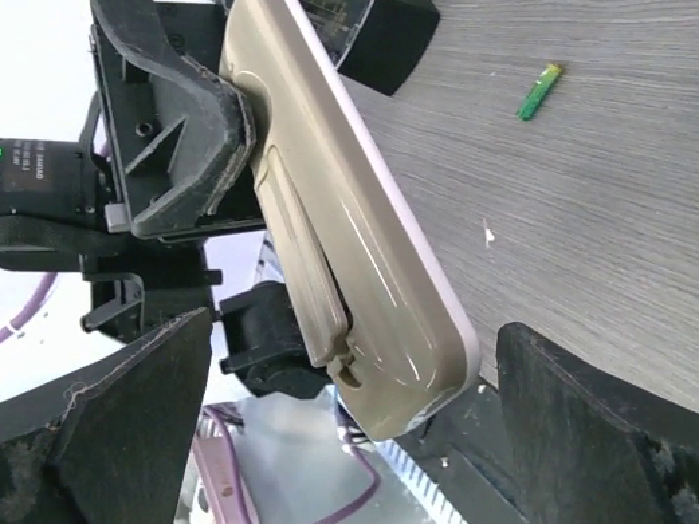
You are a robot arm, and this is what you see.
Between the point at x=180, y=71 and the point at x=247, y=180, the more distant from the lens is the point at x=247, y=180.
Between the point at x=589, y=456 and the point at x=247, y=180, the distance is 17 cm.
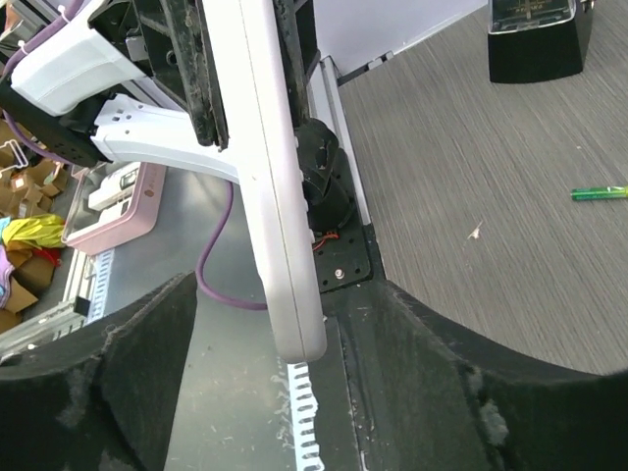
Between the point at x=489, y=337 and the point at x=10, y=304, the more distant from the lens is the point at x=10, y=304.
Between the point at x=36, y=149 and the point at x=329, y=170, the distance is 33 cm.
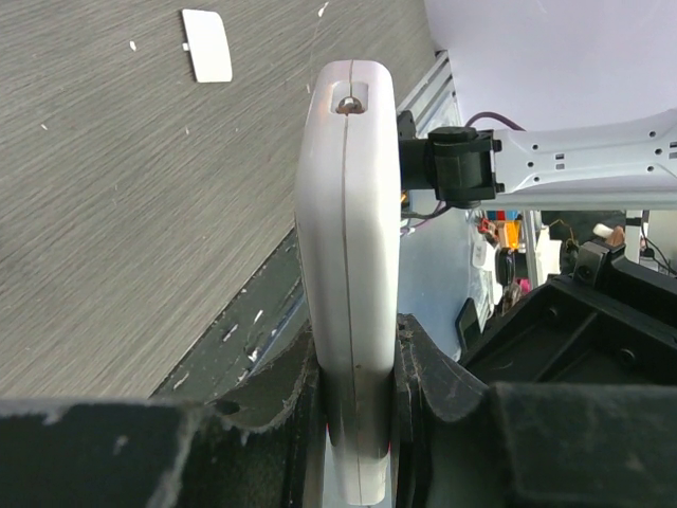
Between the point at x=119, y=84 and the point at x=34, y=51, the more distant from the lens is the point at x=119, y=84.
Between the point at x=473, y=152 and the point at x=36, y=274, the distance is 40 cm.
